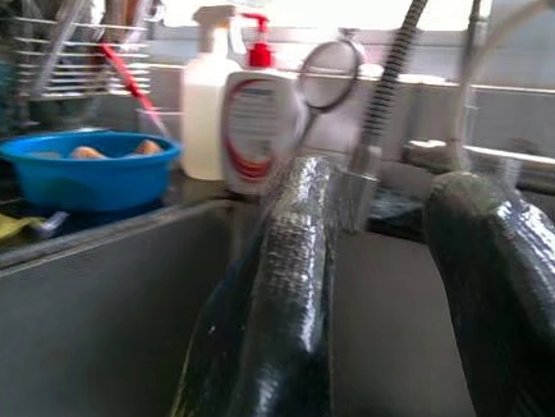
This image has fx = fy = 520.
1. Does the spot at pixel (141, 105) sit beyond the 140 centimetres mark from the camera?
no
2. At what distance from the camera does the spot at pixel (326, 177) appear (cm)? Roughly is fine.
9 centimetres
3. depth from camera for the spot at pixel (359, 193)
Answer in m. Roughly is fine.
0.29 metres
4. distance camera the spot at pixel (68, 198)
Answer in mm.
461 millimetres
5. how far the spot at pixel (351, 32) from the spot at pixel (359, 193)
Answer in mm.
293 millimetres
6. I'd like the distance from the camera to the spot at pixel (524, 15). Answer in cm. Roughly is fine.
38 centimetres
